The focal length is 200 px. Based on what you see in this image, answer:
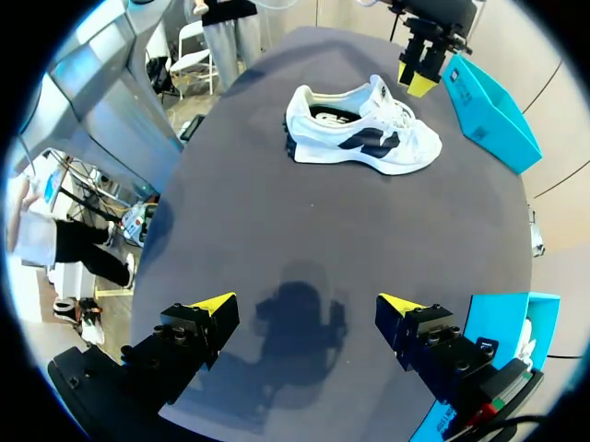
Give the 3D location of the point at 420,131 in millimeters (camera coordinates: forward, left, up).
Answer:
(257, -190, 161)

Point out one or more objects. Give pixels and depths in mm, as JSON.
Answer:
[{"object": "worktop", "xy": [277, 229], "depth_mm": 291}]

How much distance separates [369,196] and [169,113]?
2.24 meters

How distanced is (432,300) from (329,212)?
23.2cm

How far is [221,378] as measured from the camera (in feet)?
0.74

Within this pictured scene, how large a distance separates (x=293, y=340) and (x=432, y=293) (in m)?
0.24

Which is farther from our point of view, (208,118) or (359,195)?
(208,118)

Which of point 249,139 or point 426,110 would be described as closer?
point 249,139

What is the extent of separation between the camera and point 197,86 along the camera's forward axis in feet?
4.95

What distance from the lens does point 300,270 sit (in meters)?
0.28

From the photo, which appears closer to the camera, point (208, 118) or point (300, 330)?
point (300, 330)

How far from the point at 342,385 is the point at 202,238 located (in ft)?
1.08

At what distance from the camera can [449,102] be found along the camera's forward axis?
1.291ft

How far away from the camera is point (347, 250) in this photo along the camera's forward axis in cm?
28.3

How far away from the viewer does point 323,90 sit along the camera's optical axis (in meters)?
0.38

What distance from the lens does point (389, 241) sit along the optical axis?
28.6 cm

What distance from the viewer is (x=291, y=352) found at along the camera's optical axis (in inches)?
9.59

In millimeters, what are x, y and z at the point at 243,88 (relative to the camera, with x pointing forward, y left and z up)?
(384, 164, 352)
